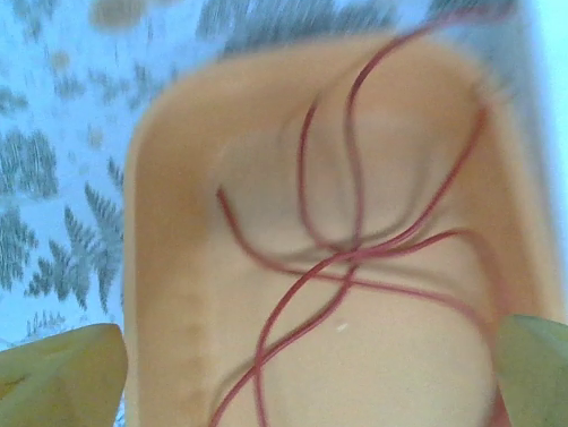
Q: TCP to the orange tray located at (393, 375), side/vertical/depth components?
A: 4.3 centimetres right, 10.6 centimetres down, 8.2 centimetres forward
